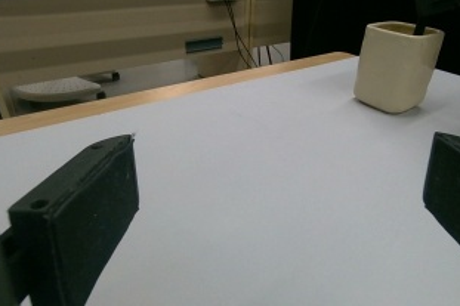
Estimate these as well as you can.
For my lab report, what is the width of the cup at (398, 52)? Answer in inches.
It measures about 3.7 in.
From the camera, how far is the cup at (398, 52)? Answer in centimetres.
I'd estimate 39.9 cm.
